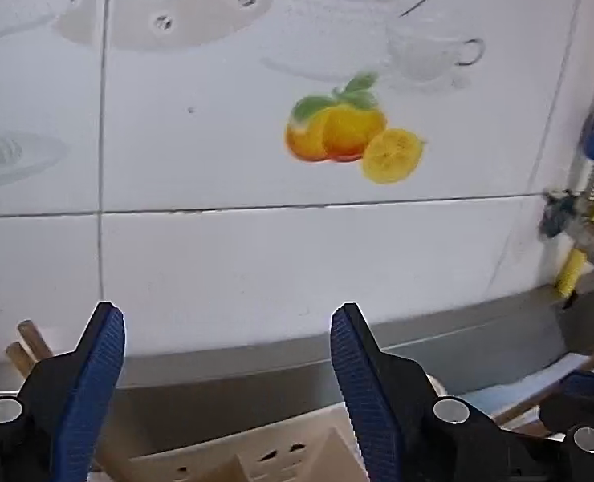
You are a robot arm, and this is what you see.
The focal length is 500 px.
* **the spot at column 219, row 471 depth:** 9.8in
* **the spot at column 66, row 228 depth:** 9.7in
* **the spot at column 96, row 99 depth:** 8.5in
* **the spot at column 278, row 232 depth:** 11.9in
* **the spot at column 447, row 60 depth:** 11.2in
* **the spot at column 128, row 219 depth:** 10.1in
